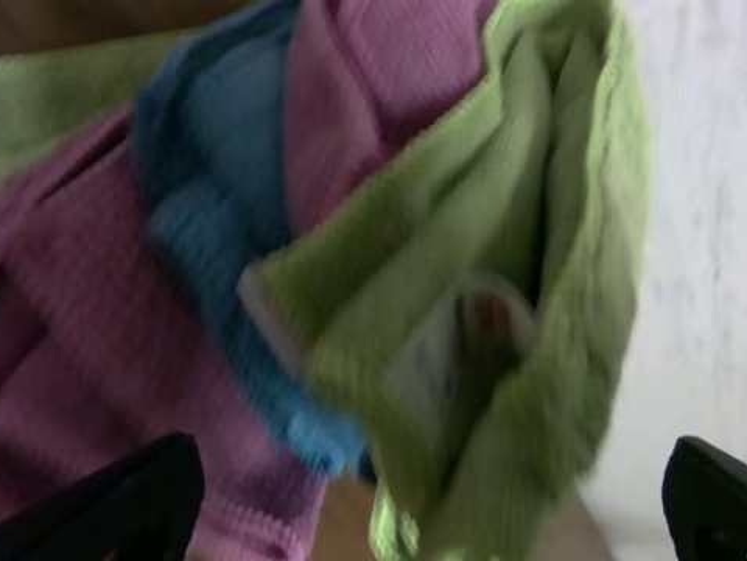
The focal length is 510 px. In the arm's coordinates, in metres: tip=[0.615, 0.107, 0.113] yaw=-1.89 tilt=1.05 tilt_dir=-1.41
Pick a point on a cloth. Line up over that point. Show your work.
Cloth: at (77, 368)
Spot straight below the gripper: (423, 460)
Gap right in the image ≈ -0.031 m
Gap up in the image ≈ 0.015 m
Image right, in the arm's axes = (cos(yaw), sin(yaw)) = (cos(-1.89), sin(-1.89)) = (-0.314, -0.949)
Image up, in the arm's axes = (-sin(yaw), cos(yaw)) = (0.949, -0.314)
Move = gap right × image right + gap up × image up = -0.031 × (-0.314, -0.949) + 0.015 × (0.949, -0.314) = (0.024, 0.025) m
Goal = tip + move = (0.615, 0.107) + (0.024, 0.025) = (0.639, 0.132) m
Length of the move = √(0.024² + 0.025²) = 0.035 m
Lined up before the move (within 0.02 m)? 0.035 ≥ 0.02, so no
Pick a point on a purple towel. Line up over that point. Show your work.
Purple towel: at (385, 67)
Spot straight below the gripper: (423, 460)
Gap right in the image ≈ 0.001 m
Gap up in the image ≈ 0.075 m
Image right, in the arm's axes = (cos(yaw), sin(yaw)) = (cos(-1.89), sin(-1.89)) = (-0.314, -0.949)
Image up, in the arm's axes = (-sin(yaw), cos(yaw)) = (0.949, -0.314)
Move = gap right × image right + gap up × image up = 0.001 × (-0.314, -0.949) + 0.075 × (0.949, -0.314) = (0.071, -0.024) m
Goal = tip + move = (0.615, 0.107) + (0.071, -0.024) = (0.686, 0.083) m
Length of the move = √(0.071² + (-0.024)²) = 0.075 m
Lined up before the move (within 0.02 m)? 0.075 ≥ 0.02, so no
